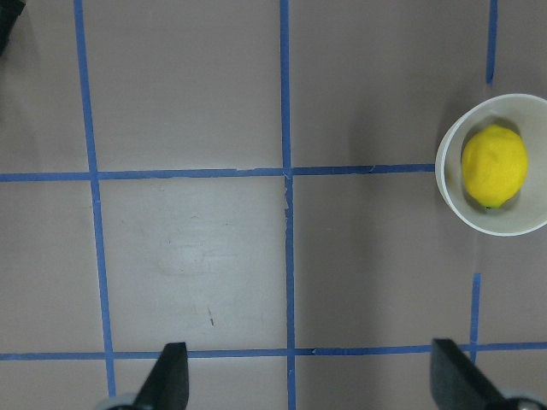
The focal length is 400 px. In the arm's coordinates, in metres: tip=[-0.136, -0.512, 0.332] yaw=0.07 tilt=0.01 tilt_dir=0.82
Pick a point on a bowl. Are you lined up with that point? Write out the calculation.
Bowl: pixel (513, 224)
Going straight down, the gripper lands at: (286, 223)
Gap right in the picture ≈ 0.257 m
Gap up in the picture ≈ 0.000 m
Picture right, in the arm's axes = (cos(yaw), sin(yaw)) = (cos(0.07), sin(0.07)) = (0.998, 0.070)
Picture up, in the arm's axes = (-sin(yaw), cos(yaw)) = (-0.070, 0.998)
Move = gap right · picture right + gap up · picture up = 0.257 · (0.998, 0.070) + 0.000 · (-0.070, 0.998) = (0.256, 0.018) m
Goal = tip + move = (-0.136, -0.512) + (0.256, 0.018) = (0.120, -0.494) m
Length of the move = √(0.256² + 0.018²) = 0.257 m
Lined up (within 0.02 m)? 0.257 ≥ 0.02, so no
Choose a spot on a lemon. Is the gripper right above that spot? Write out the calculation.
Lemon: pixel (493, 166)
Going straight down, the gripper lands at: (286, 223)
Gap right in the picture ≈ 0.226 m
Gap up in the picture ≈ 0.065 m
Picture right, in the arm's axes = (cos(yaw), sin(yaw)) = (cos(0.07), sin(0.07)) = (0.998, 0.070)
Picture up, in the arm's axes = (-sin(yaw), cos(yaw)) = (-0.070, 0.998)
Move = gap right · picture right + gap up · picture up = 0.226 · (0.998, 0.070) + 0.065 · (-0.070, 0.998) = (0.221, 0.081) m
Goal = tip + move = (-0.136, -0.512) + (0.221, 0.081) = (0.085, -0.431) m
Length of the move = √(0.221² + 0.081²) = 0.235 m
Lined up (within 0.02 m)? 0.235 ≥ 0.02, so no
